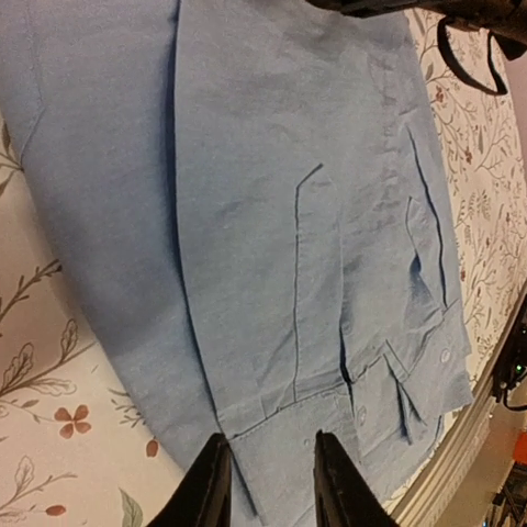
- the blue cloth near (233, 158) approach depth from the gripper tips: 81 millimeters
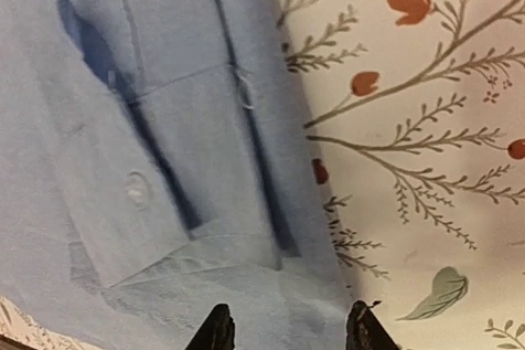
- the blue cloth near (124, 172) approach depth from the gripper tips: 52 millimeters
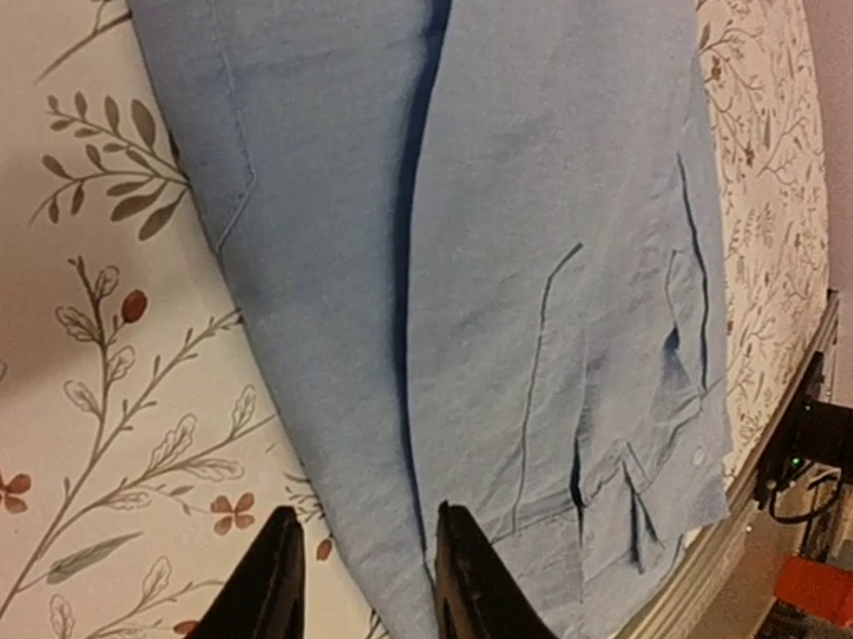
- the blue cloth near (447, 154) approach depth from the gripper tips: 95 millimeters
